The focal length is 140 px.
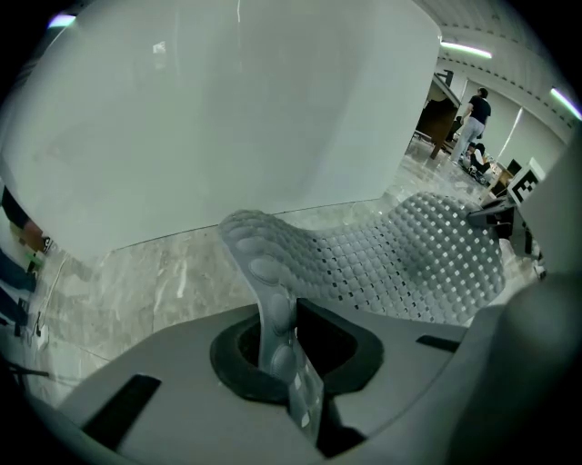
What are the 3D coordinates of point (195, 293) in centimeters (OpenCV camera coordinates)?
(-19.5, 12.8, 23.1)

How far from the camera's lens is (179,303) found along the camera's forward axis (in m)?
0.214

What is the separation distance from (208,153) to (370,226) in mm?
417

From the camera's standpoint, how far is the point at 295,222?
0.355 metres

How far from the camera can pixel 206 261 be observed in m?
0.277

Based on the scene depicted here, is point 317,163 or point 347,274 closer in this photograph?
point 347,274

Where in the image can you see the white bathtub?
(228, 108)

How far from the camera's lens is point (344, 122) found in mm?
224

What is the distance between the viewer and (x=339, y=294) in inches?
8.89

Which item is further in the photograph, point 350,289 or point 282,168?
point 282,168

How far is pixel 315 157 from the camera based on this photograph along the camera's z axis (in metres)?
0.275

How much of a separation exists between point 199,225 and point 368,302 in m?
0.436

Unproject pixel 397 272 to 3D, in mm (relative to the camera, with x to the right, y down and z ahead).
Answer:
(250, 97, 270)

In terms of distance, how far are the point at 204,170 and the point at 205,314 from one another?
10.87 inches

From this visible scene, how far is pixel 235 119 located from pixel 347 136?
226mm

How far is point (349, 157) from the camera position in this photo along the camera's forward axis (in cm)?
29.4

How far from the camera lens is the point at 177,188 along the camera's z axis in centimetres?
22.8
